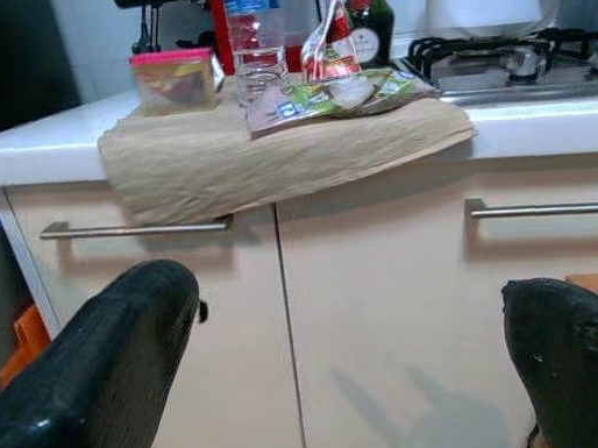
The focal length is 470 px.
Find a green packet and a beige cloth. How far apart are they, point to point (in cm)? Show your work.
Green packet: at (370, 92), depth ≈ 41.1 cm
Beige cloth: at (193, 168), depth ≈ 40.6 cm
Offset in the image plane ≈ 16.9 cm
Depth offset = 41.1 - 40.6 = 0.5 cm
Distance = sqrt(offset in the image plane^2 + depth offset^2) = sqrt(16.9^2 + 0.5^2) = 16.9 cm
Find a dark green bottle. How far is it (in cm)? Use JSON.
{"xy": [372, 16], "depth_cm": 72.9}
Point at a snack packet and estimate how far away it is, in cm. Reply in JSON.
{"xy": [328, 51], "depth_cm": 50.4}
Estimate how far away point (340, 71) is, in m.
0.499
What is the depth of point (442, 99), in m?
0.429
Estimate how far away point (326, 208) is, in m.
0.434
